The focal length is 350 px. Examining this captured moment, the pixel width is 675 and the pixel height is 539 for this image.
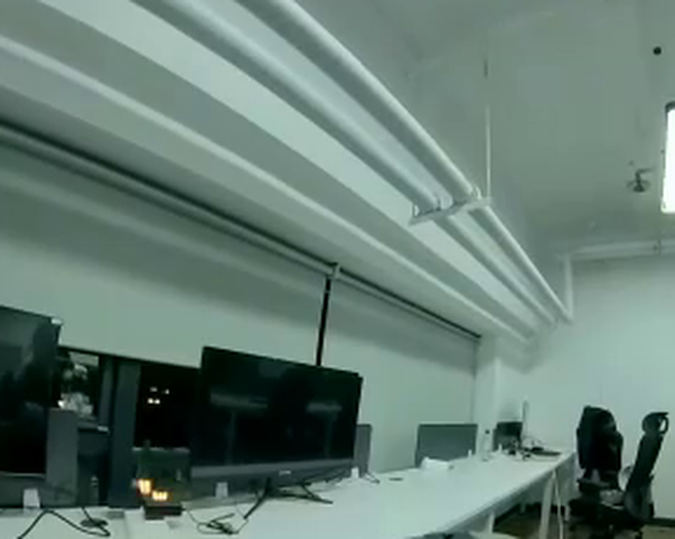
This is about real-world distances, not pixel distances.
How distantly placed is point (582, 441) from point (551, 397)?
0.80 meters

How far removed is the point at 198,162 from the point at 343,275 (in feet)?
3.04

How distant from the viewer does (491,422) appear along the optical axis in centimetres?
258.9

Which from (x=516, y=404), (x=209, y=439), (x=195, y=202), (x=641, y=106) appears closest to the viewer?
(x=209, y=439)

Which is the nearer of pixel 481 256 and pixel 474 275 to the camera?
pixel 481 256

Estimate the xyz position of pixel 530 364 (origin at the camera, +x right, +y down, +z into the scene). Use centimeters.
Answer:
(207.7, 97.8, 334.9)

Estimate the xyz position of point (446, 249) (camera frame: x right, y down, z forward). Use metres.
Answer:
(0.668, -0.141, 2.177)

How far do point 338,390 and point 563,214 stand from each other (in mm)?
3293

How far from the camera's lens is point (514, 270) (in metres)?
2.65

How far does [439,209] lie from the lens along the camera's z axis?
165.9 centimetres

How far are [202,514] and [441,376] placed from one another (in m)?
2.04

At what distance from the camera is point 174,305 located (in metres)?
1.36

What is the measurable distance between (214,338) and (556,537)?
2.97 m

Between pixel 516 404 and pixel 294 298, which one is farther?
pixel 516 404

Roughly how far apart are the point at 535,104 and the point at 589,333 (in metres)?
2.35

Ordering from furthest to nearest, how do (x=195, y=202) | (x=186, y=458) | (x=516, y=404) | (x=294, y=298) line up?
(x=516, y=404) > (x=294, y=298) > (x=195, y=202) > (x=186, y=458)

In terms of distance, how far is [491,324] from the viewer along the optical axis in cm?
281.0

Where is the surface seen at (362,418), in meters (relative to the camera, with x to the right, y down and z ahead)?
(0.112, 0.824, 1.871)

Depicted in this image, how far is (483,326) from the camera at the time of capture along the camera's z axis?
111.97 inches

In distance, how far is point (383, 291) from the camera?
215.6cm

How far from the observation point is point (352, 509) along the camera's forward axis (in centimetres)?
98.4

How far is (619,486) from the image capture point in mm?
1594

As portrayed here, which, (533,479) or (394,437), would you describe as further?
(394,437)
